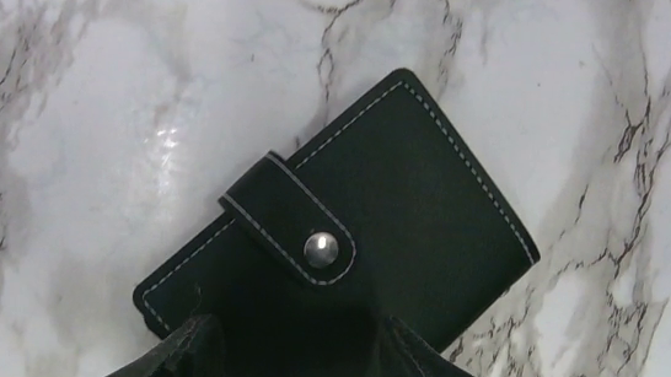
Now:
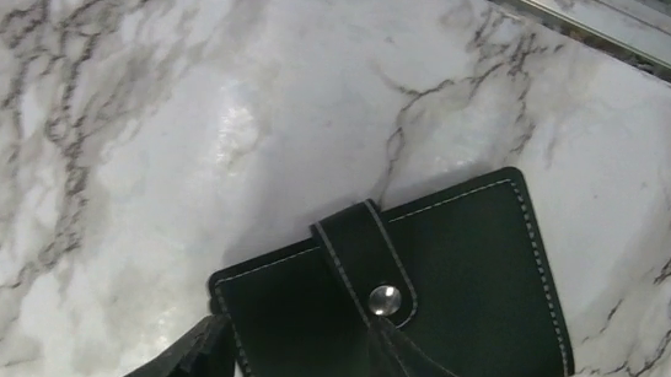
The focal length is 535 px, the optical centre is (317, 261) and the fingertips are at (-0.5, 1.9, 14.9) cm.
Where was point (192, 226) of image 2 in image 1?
[129, 197]
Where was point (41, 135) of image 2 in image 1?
out of view
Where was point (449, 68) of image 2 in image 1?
out of view
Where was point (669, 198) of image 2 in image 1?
[608, 73]
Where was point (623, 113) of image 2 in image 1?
out of view
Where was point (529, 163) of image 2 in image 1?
[465, 63]
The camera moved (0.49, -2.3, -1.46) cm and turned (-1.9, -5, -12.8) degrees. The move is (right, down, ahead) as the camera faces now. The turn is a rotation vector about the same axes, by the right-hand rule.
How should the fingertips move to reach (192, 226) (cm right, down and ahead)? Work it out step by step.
In image 1: (129, 197)
Lens distortion: small
With the camera's turn undone = (129, 197) rotated by (1.9, 5, 12.8) degrees = (199, 147)
Parallax in y = 147 − 226 = -79 px
Pixels from centre = 147 − 261 = -114 px
Depth = (focal length × move down − pixels from centre × move ahead) / parallax = (535 × (-2.3) − (-114) × (-1.46)) / (-79) = (-1230.5 − 166.44) / (-79) = -1396.94 / (-79) = 17.7 cm
Right of the camera = (x − centre x) × depth / focal length = (192 − 317) × 17.7 / 535 = -4.1 cm
Down from the camera = (y − centre y) × depth / focal length = (226 − 261) × 17.7 / 535 = -1.2 cm
Offset = (right, down, depth) − fingertips = (-4.1, -1.2, 17.7) − (-0.5, 1.9, 14.9) = (-3.6, -3.1, 2.8) cm
Between the fingers? no
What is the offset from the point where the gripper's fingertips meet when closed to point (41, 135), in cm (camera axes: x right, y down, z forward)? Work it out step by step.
In image 1: out of view, so can't triangulate
Depth by eye ≈ 16.9 cm
Right of the camera = (x − centre x) × depth / focal length = (41 − 317) × 16.9 / 535 = -8.7 cm
Down from the camera = (y − centre y) × depth / focal length = (135 − 261) × 16.9 / 535 = -4.0 cm
Offset = (right, down, depth) − fingertips = (-8.7, -4.0, 16.9) − (-0.5, 1.9, 14.9) = (-8.2, -5.9, 2.0) cm
Between the fingers? no
